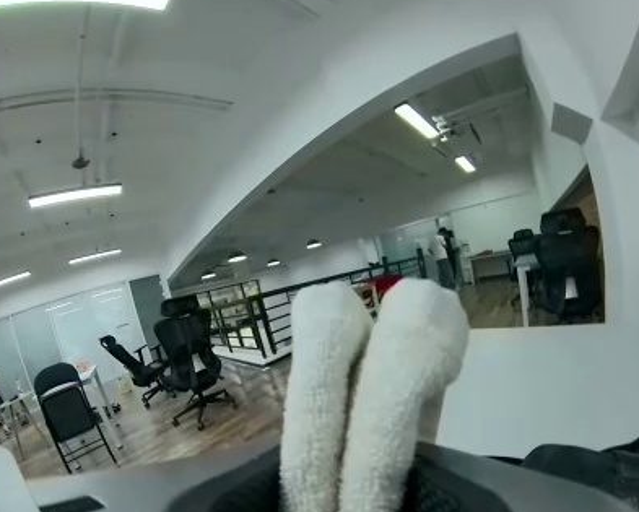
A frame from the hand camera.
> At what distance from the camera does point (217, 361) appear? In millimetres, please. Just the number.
2124
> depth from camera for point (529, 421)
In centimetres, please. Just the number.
20.0
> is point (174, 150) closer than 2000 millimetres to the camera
no
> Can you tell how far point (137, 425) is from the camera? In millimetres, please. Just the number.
2041
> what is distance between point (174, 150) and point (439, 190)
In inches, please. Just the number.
216.4
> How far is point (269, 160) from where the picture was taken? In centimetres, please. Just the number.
251.9
